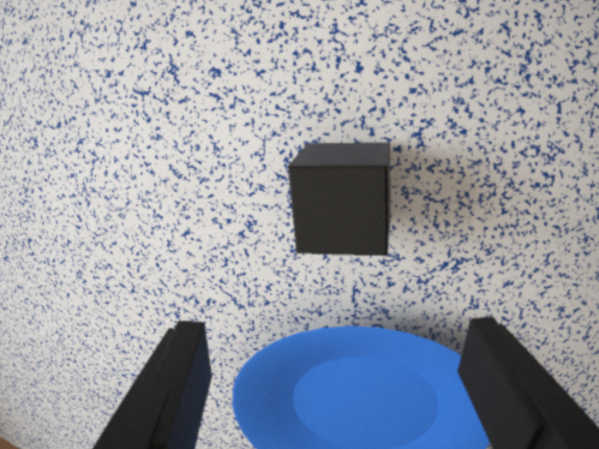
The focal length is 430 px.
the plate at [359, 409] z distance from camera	285 mm
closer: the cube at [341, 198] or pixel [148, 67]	the cube at [341, 198]
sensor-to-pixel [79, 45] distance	220 mm
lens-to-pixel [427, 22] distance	178 mm
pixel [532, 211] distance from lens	203 mm
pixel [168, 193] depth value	248 mm
